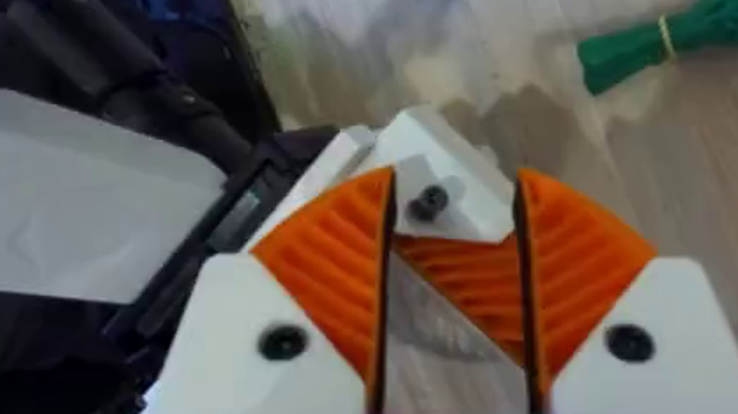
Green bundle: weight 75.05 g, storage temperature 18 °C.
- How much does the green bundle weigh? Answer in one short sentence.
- The green bundle weighs 75.05 g.
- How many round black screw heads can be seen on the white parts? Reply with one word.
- Three
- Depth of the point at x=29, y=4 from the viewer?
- 0.244 m
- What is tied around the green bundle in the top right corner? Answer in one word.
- Band
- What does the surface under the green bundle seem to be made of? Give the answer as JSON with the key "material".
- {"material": "wood"}
